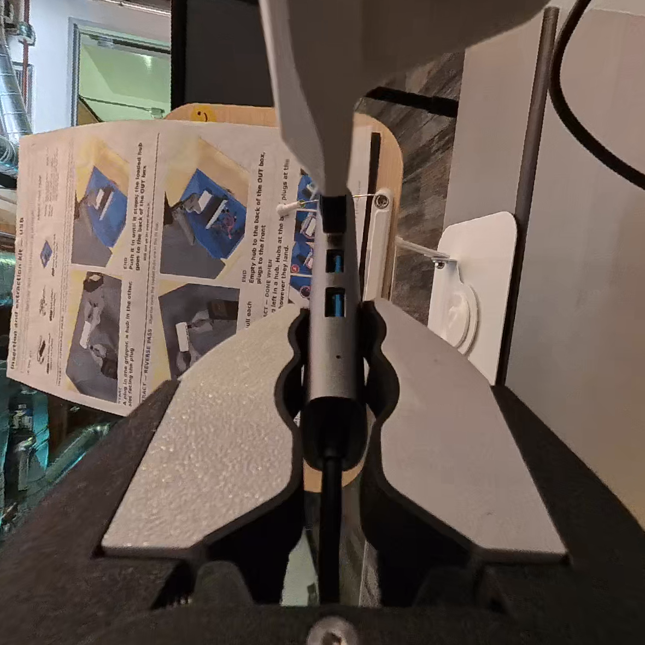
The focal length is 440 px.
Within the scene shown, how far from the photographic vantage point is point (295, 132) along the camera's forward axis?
0.346 ft

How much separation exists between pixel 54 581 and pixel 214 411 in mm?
35

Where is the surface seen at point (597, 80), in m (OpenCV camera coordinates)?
(0.206, -0.180, 0.327)

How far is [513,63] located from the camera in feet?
1.45

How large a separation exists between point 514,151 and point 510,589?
0.45m

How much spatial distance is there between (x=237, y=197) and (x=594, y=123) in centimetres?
29.3

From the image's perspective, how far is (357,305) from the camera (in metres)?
0.12

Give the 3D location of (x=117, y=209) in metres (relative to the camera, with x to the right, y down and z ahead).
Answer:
(-0.196, -0.107, 0.435)

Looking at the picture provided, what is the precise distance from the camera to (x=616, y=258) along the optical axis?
293 mm

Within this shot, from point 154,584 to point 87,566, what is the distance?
10mm

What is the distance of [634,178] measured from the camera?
0.25 meters

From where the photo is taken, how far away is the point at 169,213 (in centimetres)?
41.8

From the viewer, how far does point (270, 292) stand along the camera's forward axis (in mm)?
405

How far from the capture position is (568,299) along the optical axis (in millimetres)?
334

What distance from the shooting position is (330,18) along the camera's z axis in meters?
0.08

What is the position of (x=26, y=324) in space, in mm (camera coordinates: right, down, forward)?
(-341, 4, 524)
